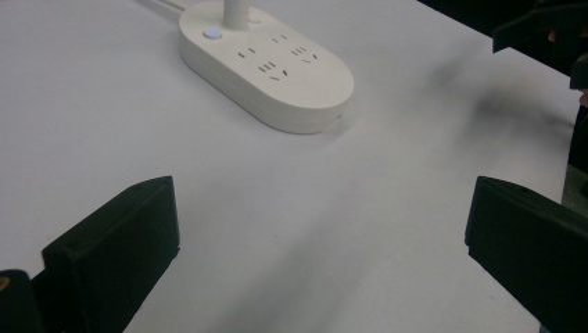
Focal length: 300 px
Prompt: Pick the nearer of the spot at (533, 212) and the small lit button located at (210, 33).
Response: spot at (533, 212)

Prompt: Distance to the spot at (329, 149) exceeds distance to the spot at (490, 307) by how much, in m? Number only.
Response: 0.056

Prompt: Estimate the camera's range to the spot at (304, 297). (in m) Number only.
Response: 0.177

